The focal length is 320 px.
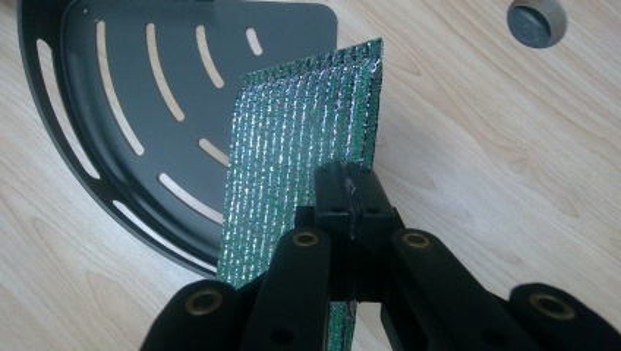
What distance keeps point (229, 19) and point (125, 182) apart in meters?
0.152

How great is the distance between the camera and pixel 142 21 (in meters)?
0.256

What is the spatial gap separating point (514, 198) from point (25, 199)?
373 millimetres

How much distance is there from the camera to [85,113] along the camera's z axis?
24.7 centimetres

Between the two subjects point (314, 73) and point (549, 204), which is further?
point (549, 204)

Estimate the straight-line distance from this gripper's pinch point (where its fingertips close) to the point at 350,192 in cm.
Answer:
2.1

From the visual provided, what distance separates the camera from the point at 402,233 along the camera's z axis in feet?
0.247

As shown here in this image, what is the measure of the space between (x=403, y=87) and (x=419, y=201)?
0.091m

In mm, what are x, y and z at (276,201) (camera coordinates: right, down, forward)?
(-17, 13, 159)

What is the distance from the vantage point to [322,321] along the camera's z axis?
0.051 meters

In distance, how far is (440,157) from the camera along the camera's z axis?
0.809ft

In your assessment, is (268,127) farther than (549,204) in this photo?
No

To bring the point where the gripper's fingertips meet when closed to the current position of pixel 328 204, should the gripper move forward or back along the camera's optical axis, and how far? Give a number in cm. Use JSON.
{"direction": "back", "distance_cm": 2.7}

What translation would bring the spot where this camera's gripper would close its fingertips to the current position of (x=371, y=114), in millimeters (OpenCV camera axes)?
(14, -29, 5)

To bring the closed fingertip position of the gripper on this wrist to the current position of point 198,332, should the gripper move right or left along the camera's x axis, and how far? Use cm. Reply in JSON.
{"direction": "left", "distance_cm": 2.6}

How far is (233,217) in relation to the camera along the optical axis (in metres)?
0.177

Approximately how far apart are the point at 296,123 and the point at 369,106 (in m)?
0.045

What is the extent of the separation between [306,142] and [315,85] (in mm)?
26

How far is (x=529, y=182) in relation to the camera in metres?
0.245

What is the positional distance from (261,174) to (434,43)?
0.618ft

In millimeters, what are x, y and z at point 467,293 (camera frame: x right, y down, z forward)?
(28, 21, 56)

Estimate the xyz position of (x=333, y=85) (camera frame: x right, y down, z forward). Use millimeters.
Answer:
(10, -38, 135)

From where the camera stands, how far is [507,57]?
0.841ft

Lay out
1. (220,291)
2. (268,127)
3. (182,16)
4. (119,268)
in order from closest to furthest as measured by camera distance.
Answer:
(220,291) < (268,127) < (119,268) < (182,16)

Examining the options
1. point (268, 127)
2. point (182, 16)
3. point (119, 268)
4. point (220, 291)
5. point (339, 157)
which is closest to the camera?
point (220, 291)

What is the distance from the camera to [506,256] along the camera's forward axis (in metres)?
0.238
